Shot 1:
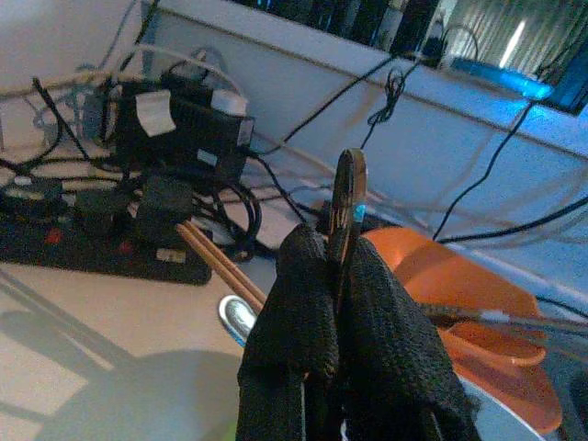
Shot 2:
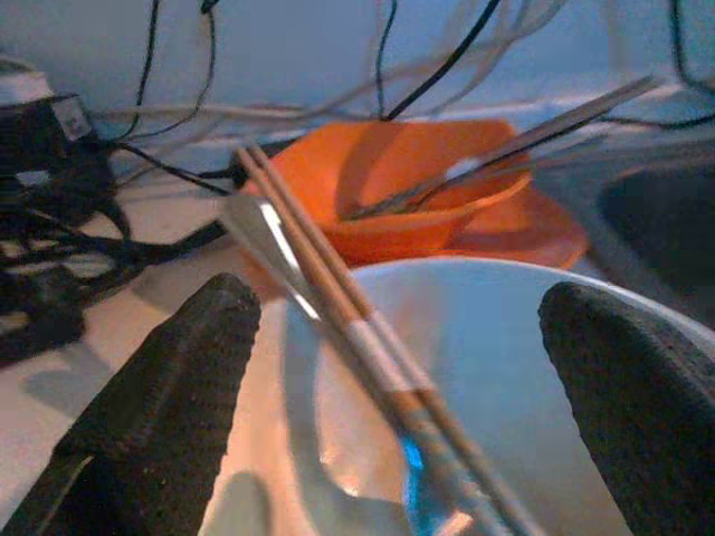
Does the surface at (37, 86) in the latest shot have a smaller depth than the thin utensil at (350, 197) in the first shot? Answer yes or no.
no
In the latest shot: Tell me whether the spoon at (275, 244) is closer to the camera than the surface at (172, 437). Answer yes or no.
no
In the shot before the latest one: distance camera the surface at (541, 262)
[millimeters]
482
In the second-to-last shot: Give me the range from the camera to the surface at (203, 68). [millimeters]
537
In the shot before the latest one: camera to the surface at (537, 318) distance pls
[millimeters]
323
